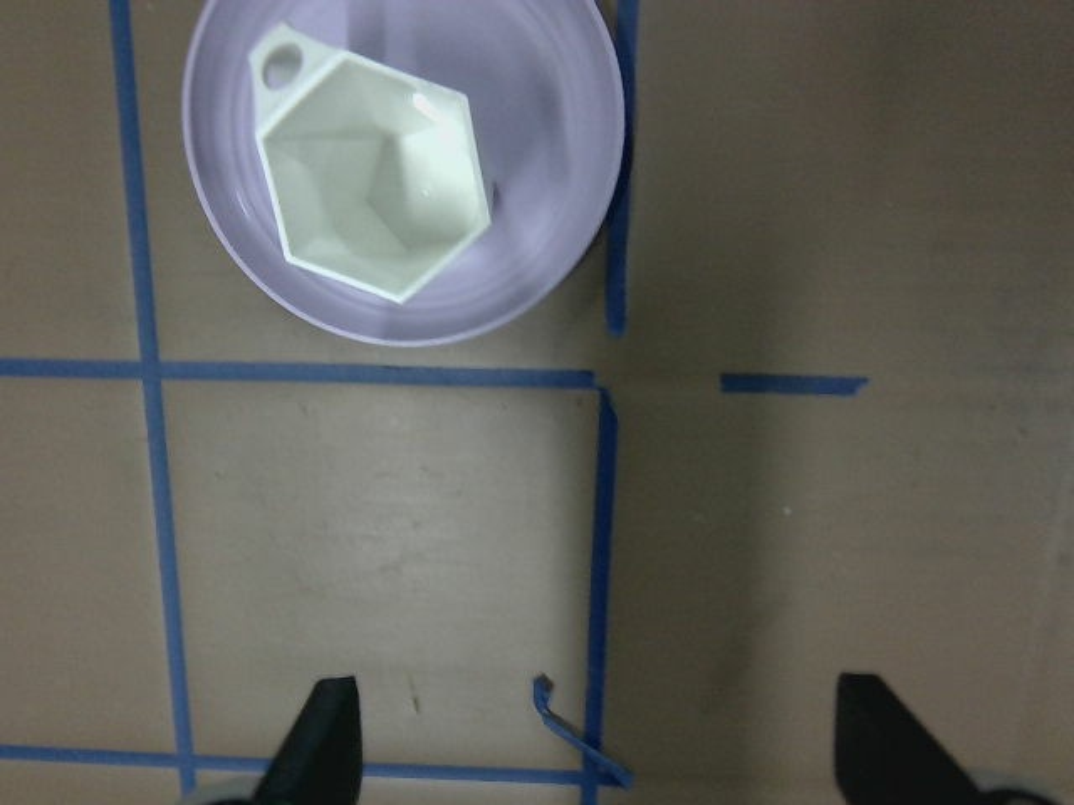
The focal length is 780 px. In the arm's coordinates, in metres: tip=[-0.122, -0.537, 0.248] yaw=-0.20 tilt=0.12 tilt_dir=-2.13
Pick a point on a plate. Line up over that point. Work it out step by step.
Plate: at (546, 218)
Going straight down, the gripper lands at: (586, 410)
Offset right in the image ≈ -0.021 m
Offset up in the image ≈ 0.097 m
Image right, in the arm's axes = (cos(yaw), sin(yaw)) = (cos(-0.20), sin(-0.20)) = (0.980, -0.199)
Image up, in the arm's axes = (-sin(yaw), cos(yaw)) = (0.199, 0.980)
Move = offset right × image right + offset up × image up = -0.021 × (0.980, -0.199) + 0.097 × (0.199, 0.980) = (-0.001, 0.099) m
Goal = tip + move = (-0.122, -0.537) + (-0.001, 0.099) = (-0.123, -0.438) m
Length of the move = √((-0.001)² + 0.099²) = 0.099 m
Already lined up (within 0.02 m)? 0.099 ≥ 0.02, so no
